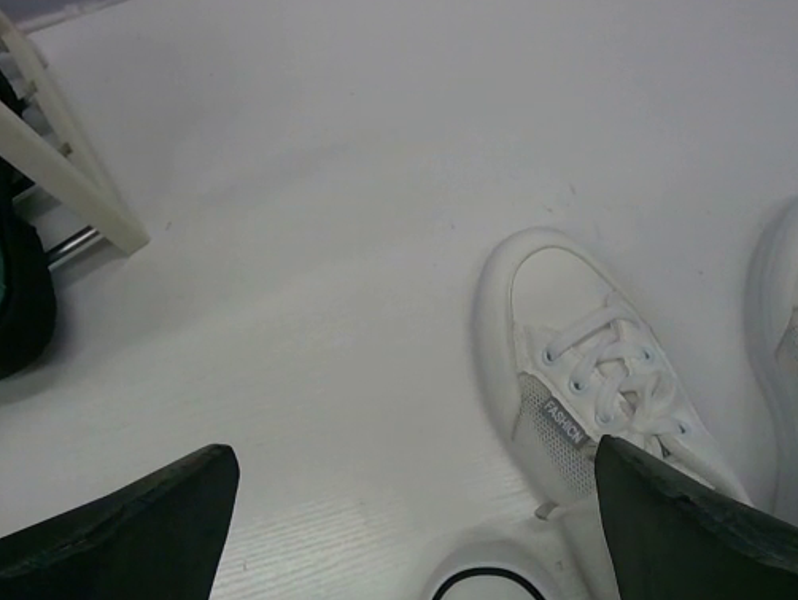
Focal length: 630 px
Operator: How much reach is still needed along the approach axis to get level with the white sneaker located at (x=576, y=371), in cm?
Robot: 10.0 cm forward.
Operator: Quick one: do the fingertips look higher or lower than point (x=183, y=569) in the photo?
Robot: In the photo, the fingertips appear higher than point (x=183, y=569).
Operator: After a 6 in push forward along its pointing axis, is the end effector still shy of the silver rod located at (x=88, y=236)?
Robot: yes
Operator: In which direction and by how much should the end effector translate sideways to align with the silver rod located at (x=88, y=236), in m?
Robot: Approximately 0.203 m to the left.
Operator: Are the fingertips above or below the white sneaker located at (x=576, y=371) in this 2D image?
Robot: The fingertips appear below the white sneaker located at (x=576, y=371) in the 2D image.
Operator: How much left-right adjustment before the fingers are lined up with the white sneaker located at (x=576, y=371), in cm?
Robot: 6.9 cm to the right to line up with the white sneaker located at (x=576, y=371).
